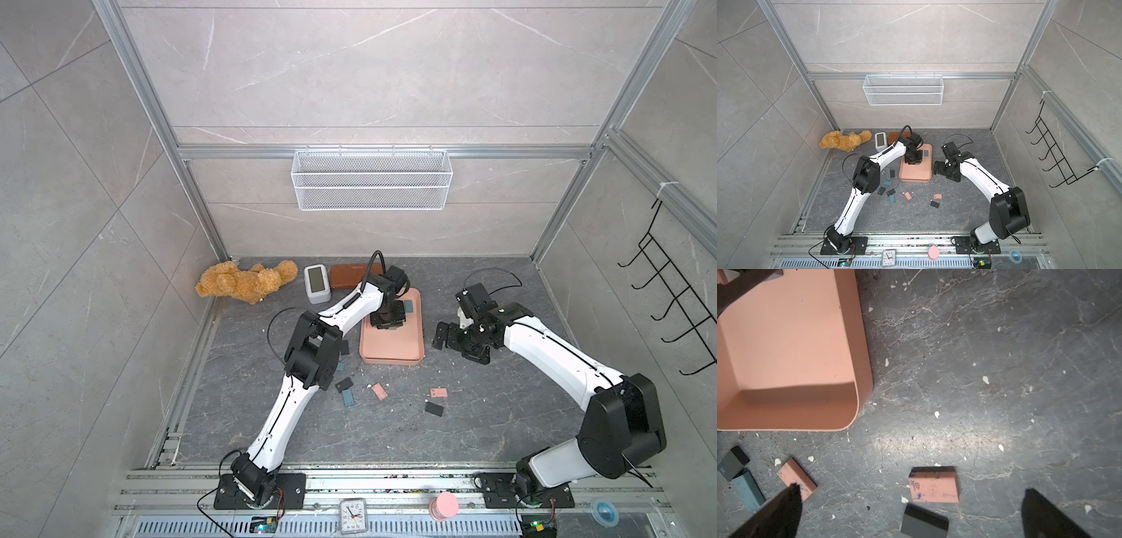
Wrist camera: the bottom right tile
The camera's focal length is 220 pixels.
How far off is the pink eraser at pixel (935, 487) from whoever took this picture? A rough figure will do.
Its depth is about 21 cm.
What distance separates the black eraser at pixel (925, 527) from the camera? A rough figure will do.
I'd estimate 22 cm.
